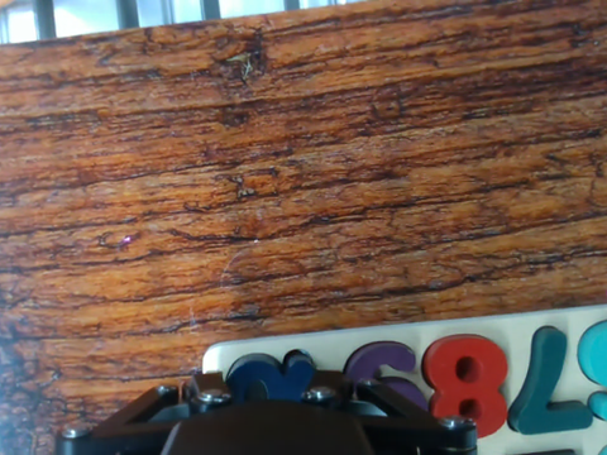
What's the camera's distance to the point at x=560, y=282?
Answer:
0.284 metres
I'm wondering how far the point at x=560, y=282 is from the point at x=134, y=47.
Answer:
0.235 metres
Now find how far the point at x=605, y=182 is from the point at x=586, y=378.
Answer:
0.094 metres
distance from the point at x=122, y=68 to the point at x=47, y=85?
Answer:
0.036 metres
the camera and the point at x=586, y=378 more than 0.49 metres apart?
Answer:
no
